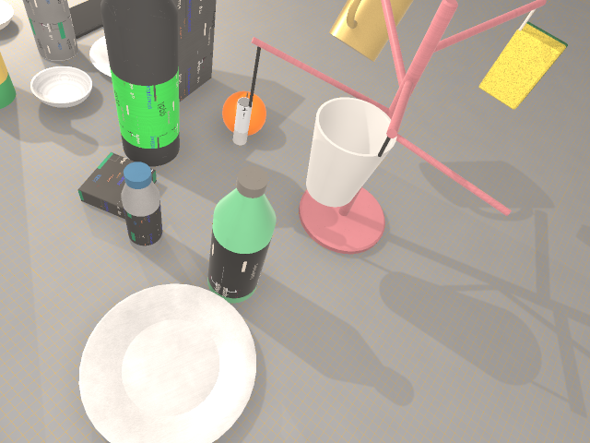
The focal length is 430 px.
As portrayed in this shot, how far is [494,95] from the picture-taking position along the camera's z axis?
1.931ft

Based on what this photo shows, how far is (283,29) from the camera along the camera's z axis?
96.0 centimetres

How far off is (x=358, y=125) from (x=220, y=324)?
0.961 ft

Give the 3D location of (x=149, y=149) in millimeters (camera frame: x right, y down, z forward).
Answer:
(-217, -108, 639)

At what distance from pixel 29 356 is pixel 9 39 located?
0.601 meters

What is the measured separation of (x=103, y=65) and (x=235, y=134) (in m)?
0.371

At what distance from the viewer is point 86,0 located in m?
0.876

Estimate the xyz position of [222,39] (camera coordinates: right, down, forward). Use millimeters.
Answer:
(-151, -378, 894)

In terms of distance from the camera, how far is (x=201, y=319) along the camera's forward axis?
0.542m

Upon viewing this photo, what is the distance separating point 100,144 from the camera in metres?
0.674

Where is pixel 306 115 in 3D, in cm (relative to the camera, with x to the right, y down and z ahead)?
(2.1, -19.8, 81.2)

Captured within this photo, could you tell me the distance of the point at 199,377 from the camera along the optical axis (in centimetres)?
50.6

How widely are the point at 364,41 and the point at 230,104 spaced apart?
23.9cm

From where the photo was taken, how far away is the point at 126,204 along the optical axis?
506 millimetres

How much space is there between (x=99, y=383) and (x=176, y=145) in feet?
1.190

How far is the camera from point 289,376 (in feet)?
1.749

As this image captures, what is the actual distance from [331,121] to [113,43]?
0.274m

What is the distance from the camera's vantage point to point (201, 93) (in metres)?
0.788
